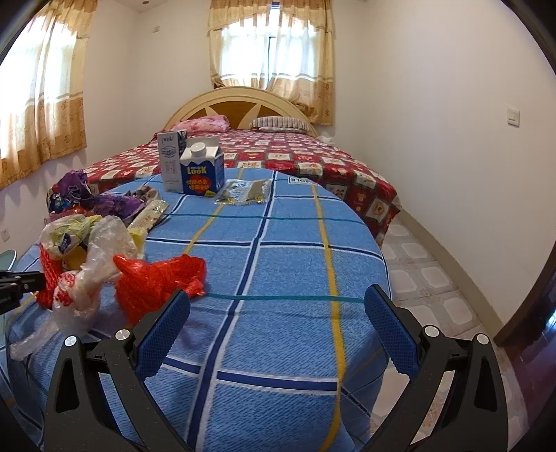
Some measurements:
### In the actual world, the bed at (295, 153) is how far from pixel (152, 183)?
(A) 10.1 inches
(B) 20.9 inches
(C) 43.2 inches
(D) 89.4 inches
B

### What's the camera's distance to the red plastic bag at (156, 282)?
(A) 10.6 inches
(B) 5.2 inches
B

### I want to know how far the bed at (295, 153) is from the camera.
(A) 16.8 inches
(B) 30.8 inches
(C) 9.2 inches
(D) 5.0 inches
B

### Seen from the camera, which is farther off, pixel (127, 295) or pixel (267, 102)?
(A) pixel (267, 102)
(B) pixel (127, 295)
A

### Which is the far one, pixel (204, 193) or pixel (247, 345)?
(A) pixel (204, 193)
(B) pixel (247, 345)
A

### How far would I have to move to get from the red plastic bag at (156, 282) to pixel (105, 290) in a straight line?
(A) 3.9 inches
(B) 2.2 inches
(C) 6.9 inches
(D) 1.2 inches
A

